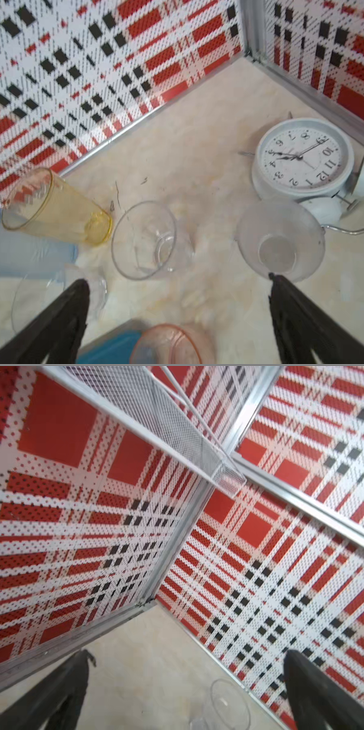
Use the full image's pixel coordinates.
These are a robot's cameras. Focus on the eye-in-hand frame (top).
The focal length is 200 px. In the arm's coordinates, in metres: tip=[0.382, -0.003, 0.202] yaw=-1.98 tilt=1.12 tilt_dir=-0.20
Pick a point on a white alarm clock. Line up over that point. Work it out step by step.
White alarm clock: at (300, 157)
Spot straight below the gripper: (241, 318)
Gap right in the image ≈ 0.106 m
Gap up in the image ≈ 0.154 m
Image right, in the arm's axes = (cos(yaw), sin(yaw)) = (cos(-1.98), sin(-1.98)) = (-0.398, -0.917)
Image up, in the arm's axes = (-sin(yaw), cos(yaw)) = (0.917, -0.398)
Move = gap right * image right + gap up * image up = 0.106 * (-0.398, -0.917) + 0.154 * (0.917, -0.398) = (0.099, -0.158) m
New position = tip + move = (0.382, -0.003) + (0.099, -0.158) = (0.481, -0.161) m
Distance to move = sqrt(0.099^2 + (-0.158)^2) = 0.186 m
Lined up to begin with (within 0.02 m)? 0.186 >= 0.02, so no
